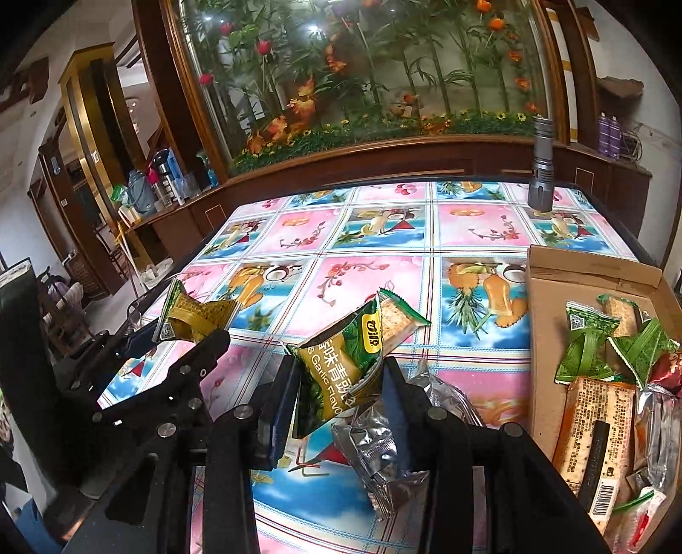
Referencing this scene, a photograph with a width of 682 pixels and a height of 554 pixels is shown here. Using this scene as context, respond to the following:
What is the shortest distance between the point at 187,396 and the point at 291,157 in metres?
1.281

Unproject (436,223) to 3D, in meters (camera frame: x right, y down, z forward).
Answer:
(0.141, -0.100, 0.343)

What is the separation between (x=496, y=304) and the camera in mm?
211

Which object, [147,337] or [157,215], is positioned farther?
[157,215]

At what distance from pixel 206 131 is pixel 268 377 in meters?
1.445

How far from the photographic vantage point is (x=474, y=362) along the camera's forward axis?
177 mm

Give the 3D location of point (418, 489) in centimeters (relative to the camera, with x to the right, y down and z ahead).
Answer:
(4.7, 11.2, 11.4)

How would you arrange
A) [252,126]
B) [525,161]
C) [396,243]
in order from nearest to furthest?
1. [396,243]
2. [525,161]
3. [252,126]

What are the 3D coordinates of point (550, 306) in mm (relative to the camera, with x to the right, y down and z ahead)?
(201, 12, 185)

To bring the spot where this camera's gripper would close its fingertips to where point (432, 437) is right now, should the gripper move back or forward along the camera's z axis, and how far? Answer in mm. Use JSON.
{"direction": "back", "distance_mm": 60}

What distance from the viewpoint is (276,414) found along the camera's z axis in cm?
8.0

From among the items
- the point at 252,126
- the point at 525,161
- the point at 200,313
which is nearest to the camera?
the point at 200,313

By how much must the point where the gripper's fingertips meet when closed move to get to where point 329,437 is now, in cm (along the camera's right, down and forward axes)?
(-0.6, 6.4, 3.5)

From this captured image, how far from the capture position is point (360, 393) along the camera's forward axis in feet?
0.352

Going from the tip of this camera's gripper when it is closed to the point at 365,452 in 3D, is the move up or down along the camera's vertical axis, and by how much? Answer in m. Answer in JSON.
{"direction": "down", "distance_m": 0.055}

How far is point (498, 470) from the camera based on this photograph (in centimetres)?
5.3

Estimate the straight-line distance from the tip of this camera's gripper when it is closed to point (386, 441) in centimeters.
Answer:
5.6

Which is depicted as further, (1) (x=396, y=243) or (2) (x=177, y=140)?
(2) (x=177, y=140)

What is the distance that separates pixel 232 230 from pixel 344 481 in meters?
0.509

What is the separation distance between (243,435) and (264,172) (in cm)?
133.4

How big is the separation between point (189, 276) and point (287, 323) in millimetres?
272

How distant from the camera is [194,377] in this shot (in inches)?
4.90

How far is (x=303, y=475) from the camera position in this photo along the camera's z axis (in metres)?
0.145

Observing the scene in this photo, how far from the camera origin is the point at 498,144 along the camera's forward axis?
2.814 feet

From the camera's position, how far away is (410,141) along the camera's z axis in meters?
0.966

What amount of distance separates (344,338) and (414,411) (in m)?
0.048

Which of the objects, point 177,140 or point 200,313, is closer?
point 200,313
